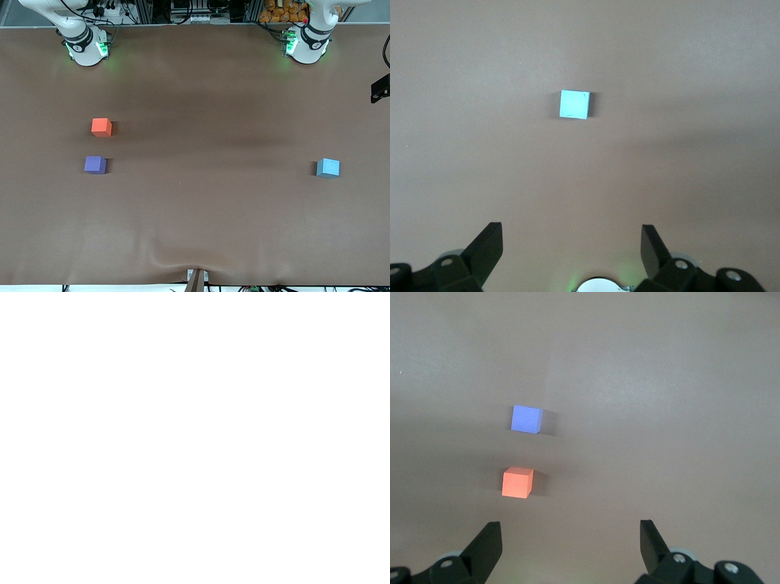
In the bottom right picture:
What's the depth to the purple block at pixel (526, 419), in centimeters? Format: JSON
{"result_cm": 55.9}
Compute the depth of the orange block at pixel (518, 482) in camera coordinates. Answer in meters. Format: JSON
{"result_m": 0.586}
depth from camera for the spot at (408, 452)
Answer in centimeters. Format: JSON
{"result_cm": 63.1}
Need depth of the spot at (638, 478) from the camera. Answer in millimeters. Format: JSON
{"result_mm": 649}
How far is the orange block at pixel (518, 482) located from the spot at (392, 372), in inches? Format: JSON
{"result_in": 16.9}
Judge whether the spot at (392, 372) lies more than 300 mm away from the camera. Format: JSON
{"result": true}
